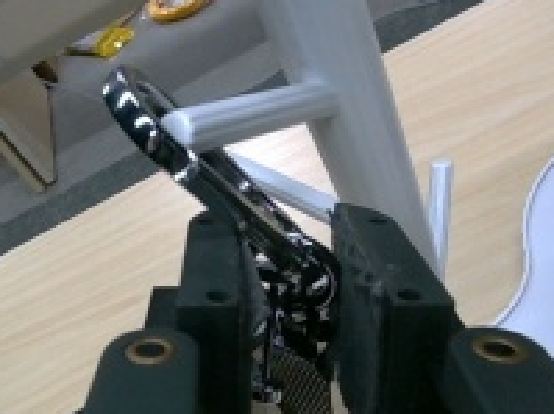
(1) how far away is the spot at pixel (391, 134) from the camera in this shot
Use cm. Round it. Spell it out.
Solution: fourteen centimetres
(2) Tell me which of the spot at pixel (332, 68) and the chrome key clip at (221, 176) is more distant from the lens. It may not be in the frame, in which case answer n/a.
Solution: the spot at pixel (332, 68)
